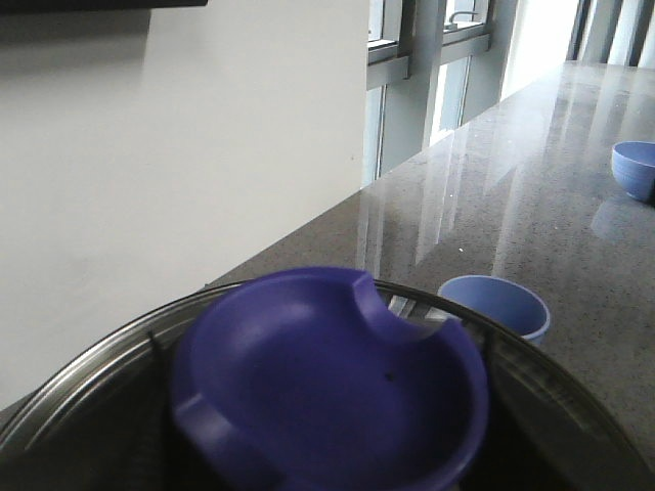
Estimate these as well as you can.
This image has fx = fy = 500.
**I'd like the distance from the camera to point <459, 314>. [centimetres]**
19.0 cm

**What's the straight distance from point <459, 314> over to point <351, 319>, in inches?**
3.3 in

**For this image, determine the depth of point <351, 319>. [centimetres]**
11.9 cm

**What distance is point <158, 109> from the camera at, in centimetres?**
46.2 cm

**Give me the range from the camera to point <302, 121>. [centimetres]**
65.6 cm

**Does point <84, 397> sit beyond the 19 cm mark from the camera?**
no

